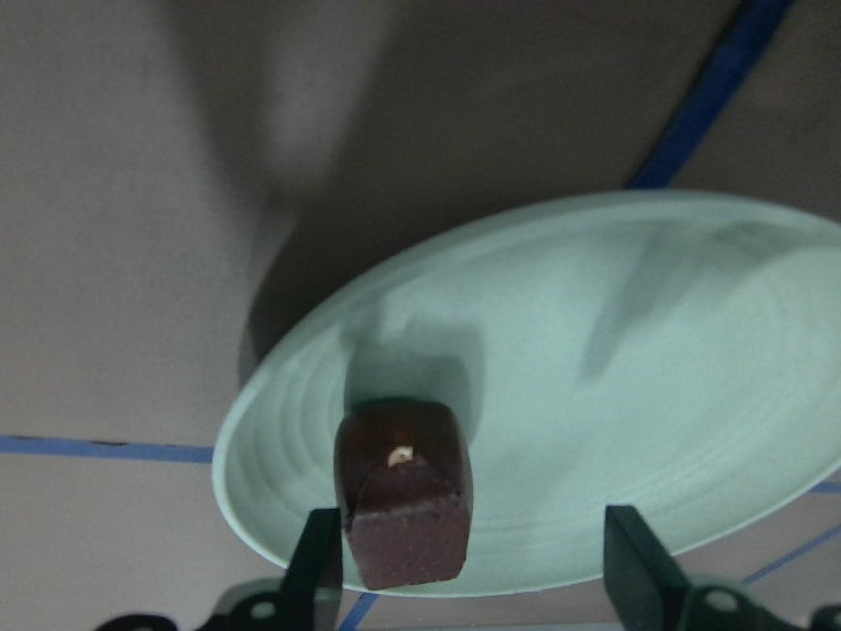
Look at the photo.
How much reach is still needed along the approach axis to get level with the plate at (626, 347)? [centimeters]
1.9 centimeters
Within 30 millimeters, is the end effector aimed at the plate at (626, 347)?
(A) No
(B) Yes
(A)
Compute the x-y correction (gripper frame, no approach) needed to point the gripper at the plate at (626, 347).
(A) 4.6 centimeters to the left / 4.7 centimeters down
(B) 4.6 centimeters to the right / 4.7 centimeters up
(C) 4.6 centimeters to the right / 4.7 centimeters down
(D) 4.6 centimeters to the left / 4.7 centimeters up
(B)
